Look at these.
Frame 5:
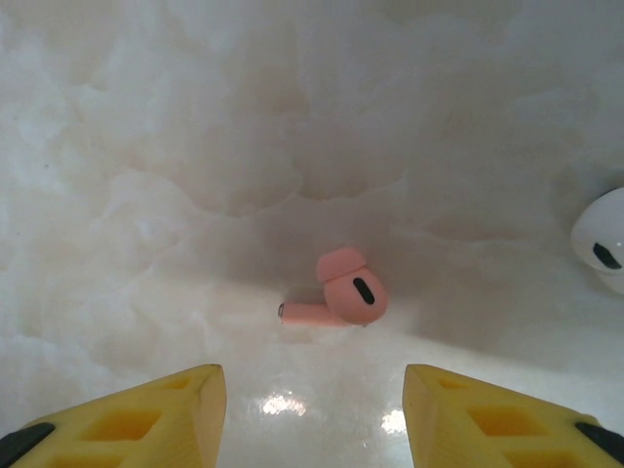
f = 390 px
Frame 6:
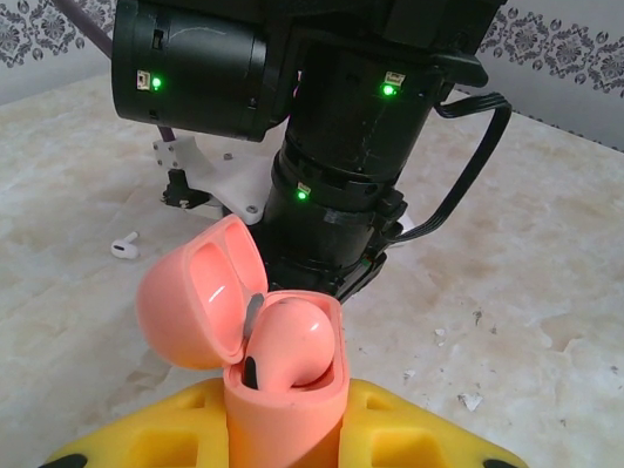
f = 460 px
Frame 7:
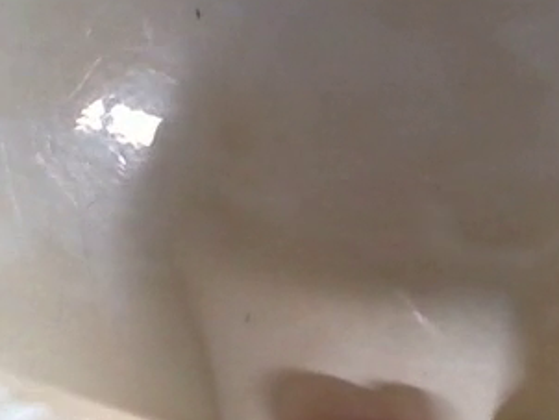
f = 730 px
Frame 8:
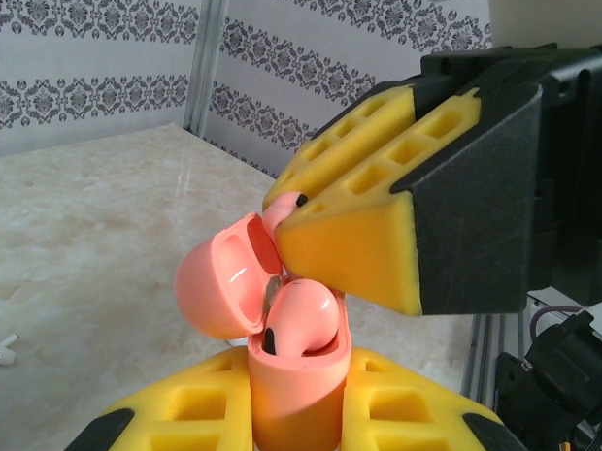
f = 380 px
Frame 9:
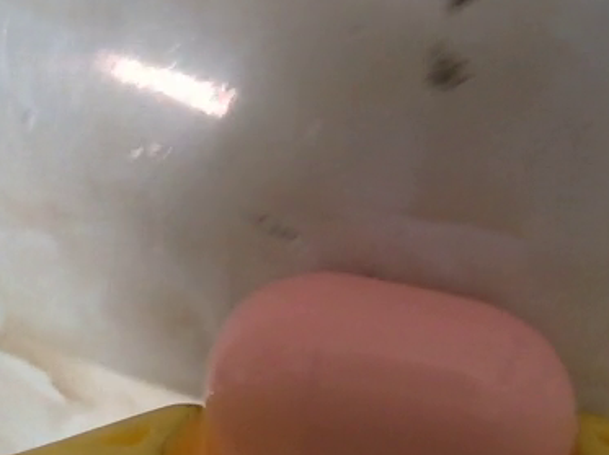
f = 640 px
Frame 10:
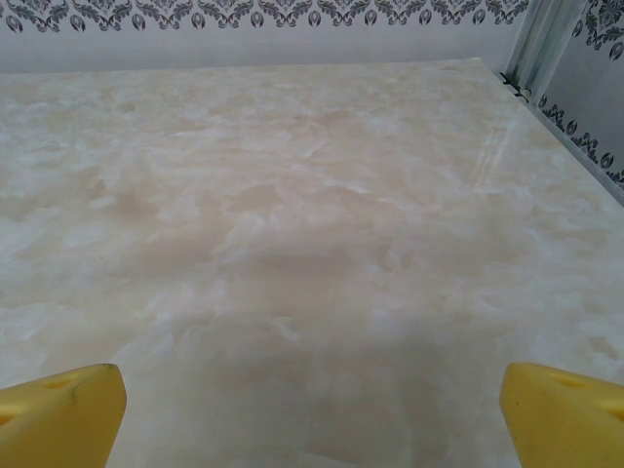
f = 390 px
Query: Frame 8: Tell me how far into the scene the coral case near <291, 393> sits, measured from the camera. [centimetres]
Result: Roughly 6.9 centimetres
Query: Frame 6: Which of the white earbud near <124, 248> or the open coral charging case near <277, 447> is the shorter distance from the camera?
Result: The open coral charging case
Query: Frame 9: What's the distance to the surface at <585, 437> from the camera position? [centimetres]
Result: Roughly 7.7 centimetres
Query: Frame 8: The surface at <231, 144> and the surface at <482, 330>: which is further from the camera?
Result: The surface at <231, 144>
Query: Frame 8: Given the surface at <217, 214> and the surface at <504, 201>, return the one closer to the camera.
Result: The surface at <504, 201>
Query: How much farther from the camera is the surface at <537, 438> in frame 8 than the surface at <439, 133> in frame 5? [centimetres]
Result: 31.3 centimetres
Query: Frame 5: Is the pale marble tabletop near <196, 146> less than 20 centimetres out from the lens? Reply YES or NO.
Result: YES
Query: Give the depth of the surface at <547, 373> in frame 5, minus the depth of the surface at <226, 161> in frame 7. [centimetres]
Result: 2.3 centimetres
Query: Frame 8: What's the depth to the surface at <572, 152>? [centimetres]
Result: Roughly 9.8 centimetres
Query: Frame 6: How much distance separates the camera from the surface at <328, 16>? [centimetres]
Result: Roughly 16.2 centimetres
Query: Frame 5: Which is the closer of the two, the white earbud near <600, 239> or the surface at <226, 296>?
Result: The white earbud near <600, 239>
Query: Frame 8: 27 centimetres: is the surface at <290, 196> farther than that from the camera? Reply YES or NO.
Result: NO
